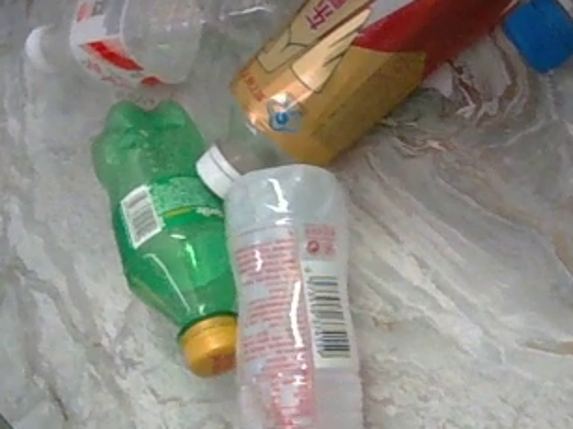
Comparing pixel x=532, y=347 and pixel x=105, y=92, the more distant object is pixel x=105, y=92.
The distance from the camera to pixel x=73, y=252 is 487mm.
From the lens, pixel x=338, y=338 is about 308mm away.
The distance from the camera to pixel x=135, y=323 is 433mm.
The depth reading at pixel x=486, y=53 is 354mm.
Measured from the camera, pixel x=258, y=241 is 317mm away.
